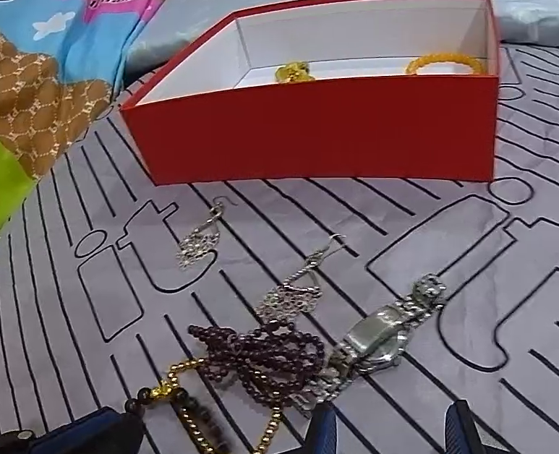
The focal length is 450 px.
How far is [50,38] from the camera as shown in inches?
20.04

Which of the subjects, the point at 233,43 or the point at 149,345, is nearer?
the point at 149,345

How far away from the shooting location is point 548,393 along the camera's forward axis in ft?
0.458

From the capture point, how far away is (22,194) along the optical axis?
1.418ft

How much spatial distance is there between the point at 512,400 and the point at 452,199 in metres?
0.115

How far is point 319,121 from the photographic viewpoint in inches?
9.39

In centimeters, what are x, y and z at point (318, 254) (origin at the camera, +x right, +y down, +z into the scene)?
(2.0, 1.4, 22.5)

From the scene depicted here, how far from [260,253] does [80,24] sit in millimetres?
536

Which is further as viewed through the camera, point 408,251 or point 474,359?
point 408,251

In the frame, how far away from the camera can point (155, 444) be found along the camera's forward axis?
0.177 metres

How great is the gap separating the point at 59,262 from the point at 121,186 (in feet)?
0.249

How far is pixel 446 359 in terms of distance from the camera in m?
0.165

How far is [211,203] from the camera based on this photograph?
28.2 centimetres

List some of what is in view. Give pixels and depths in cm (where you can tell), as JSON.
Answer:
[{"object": "open red box", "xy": [313, 140], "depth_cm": 25.0}, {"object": "yellow bangle", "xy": [447, 64]}]

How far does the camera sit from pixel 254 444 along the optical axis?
164 millimetres

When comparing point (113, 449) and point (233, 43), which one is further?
point (233, 43)

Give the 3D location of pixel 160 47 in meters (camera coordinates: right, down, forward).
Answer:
(-0.151, -0.217, 0.499)

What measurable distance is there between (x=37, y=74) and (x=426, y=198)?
49.2cm
